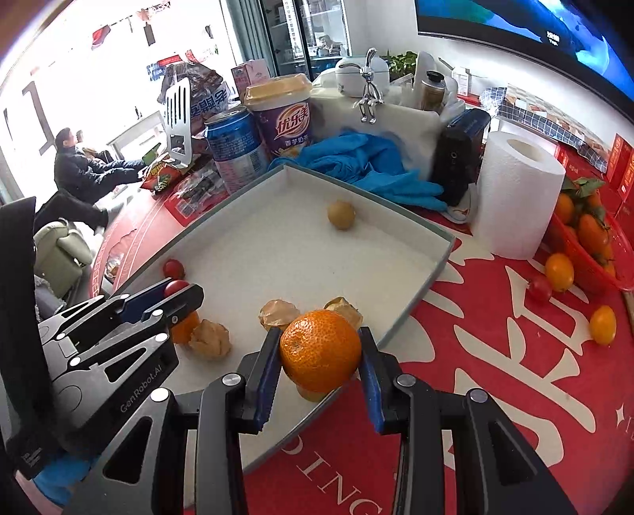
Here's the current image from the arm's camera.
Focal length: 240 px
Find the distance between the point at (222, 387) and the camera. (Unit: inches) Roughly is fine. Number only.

3

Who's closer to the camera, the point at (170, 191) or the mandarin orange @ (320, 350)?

mandarin orange @ (320, 350)

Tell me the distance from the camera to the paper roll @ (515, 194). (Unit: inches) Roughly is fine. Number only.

6

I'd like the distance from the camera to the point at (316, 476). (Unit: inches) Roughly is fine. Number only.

4

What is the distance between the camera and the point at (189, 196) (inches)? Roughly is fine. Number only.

12

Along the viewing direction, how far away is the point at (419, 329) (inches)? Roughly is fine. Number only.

6

